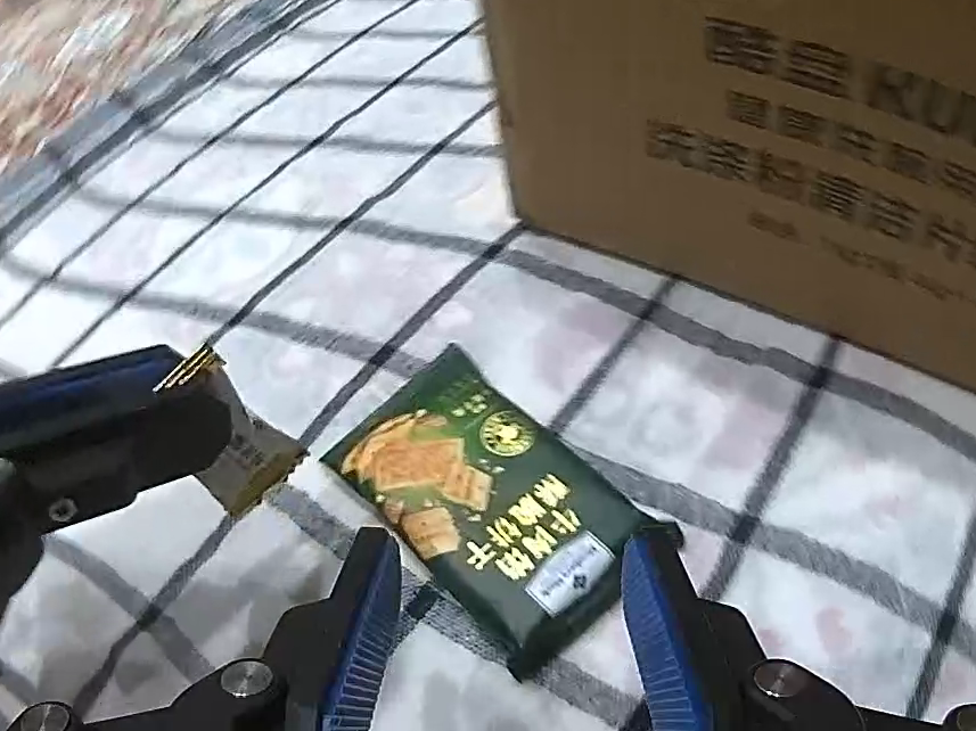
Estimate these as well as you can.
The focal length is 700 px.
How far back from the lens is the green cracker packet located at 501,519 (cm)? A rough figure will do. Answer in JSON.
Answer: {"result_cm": 17}
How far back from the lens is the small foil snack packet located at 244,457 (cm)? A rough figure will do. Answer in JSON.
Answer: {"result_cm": 14}
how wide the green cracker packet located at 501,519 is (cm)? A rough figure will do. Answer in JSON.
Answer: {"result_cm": 5}
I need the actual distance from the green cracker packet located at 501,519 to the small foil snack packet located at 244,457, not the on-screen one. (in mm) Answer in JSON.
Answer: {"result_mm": 63}
